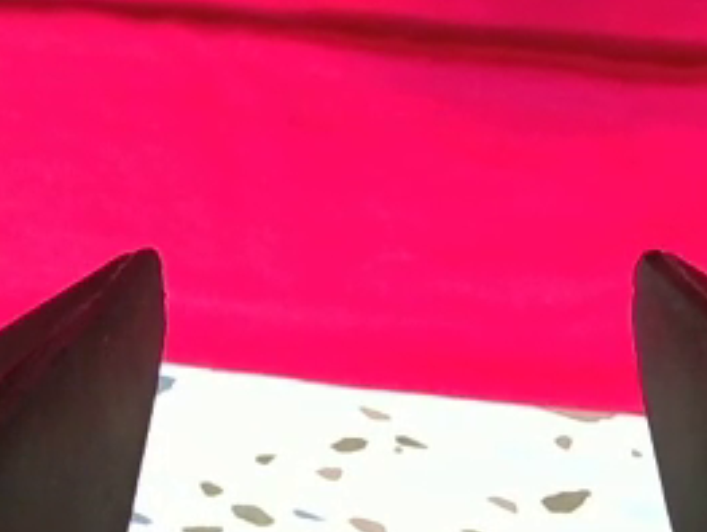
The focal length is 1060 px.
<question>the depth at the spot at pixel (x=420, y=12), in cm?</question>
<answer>17.6 cm.</answer>
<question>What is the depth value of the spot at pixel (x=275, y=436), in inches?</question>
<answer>12.7 in.</answer>
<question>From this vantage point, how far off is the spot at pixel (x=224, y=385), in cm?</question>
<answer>30.0 cm.</answer>
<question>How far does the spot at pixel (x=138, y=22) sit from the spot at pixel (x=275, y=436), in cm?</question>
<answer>16.4 cm.</answer>
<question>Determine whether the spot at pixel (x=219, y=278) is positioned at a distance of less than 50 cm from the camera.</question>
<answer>Yes.</answer>
